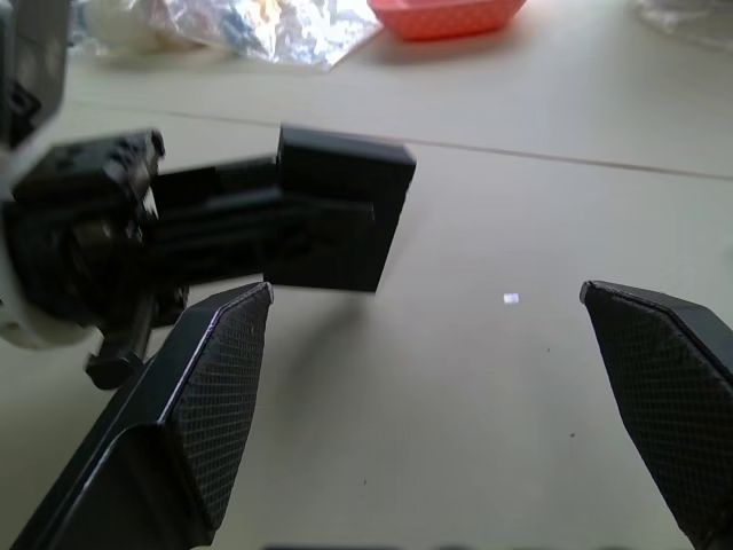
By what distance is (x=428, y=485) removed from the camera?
124 mm

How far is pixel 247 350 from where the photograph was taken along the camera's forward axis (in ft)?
0.283

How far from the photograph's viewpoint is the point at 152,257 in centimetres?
13.2

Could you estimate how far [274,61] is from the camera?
1.346ft

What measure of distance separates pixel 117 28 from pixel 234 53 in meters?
0.128

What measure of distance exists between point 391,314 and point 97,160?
10.7 cm

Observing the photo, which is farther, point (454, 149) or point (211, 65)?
point (211, 65)

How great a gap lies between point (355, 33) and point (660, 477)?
16.54 inches

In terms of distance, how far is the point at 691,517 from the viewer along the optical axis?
0.220ft

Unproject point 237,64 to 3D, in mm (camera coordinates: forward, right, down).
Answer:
(418, -118, -198)

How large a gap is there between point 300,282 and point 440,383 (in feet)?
0.191

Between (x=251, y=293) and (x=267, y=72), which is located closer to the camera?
(x=251, y=293)

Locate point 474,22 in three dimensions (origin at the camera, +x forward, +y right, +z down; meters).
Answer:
(0.365, 0.090, -0.208)

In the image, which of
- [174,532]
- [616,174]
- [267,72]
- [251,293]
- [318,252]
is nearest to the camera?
[174,532]

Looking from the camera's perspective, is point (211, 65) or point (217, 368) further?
point (211, 65)

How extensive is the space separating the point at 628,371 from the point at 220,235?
0.108m

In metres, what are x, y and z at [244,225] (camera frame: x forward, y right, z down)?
(0.133, -0.035, -0.015)

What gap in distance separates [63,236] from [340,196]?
0.251 feet

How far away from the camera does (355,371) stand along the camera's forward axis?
0.156 m

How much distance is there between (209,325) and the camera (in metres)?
0.074

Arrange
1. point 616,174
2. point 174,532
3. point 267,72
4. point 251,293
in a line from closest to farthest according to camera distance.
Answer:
point 174,532 < point 251,293 < point 616,174 < point 267,72

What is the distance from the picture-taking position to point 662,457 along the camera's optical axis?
0.073 meters

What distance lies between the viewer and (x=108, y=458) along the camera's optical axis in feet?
0.177
